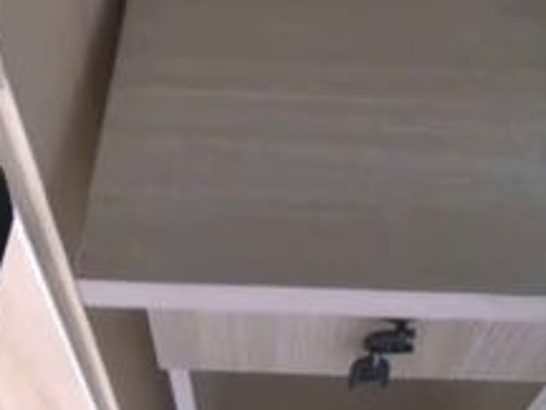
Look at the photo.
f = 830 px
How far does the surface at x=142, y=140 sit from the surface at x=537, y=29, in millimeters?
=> 263 millimeters
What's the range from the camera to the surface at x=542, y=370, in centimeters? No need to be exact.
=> Maybe 55 centimeters.
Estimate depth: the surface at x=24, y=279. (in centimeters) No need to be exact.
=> Maybe 51 centimeters.
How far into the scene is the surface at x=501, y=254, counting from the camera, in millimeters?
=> About 444 millimeters.
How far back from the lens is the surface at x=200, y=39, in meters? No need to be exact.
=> Estimated at 0.53 meters.
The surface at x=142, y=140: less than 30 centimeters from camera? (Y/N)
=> N
